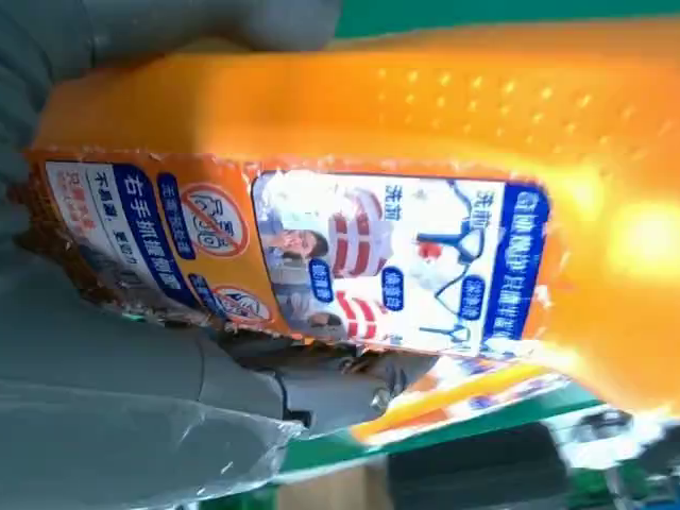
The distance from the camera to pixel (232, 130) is 9 cm.
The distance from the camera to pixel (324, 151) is 9 cm.
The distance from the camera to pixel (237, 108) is 9 cm.
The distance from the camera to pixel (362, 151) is 8 cm.
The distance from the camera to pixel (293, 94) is 9 cm.
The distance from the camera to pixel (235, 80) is 9 cm.
